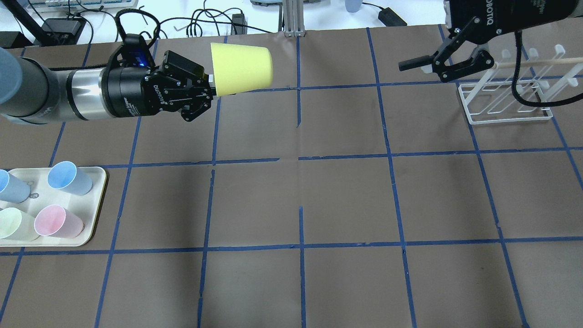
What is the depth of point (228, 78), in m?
0.446
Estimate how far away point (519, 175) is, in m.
0.830
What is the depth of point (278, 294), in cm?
74.1
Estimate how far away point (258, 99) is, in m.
0.975
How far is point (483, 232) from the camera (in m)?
0.776
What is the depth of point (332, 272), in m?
0.753
